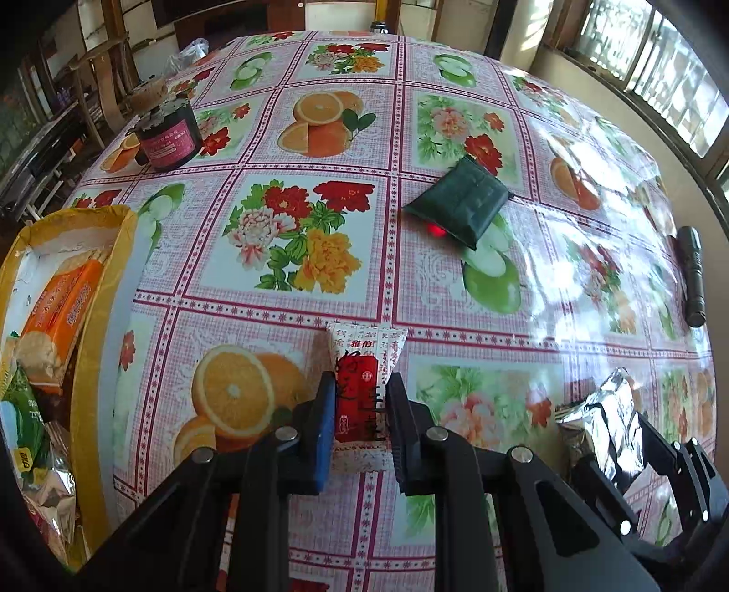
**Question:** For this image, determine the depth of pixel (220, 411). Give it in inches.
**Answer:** 4.7 in.

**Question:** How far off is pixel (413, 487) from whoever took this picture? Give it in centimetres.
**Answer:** 6.5 cm.

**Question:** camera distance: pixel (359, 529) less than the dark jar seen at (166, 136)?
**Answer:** Yes.

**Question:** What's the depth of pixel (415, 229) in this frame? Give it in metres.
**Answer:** 0.168 m.

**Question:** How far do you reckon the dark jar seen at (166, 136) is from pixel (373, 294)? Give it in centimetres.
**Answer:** 21.9 cm.

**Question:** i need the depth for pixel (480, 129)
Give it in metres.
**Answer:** 0.199 m.

